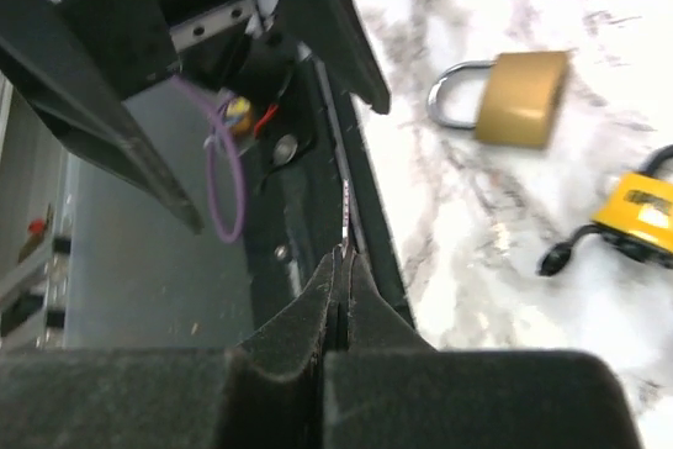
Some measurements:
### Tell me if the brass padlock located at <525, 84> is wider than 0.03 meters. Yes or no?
yes

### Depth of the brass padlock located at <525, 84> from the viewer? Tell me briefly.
Estimated at 0.316 meters.

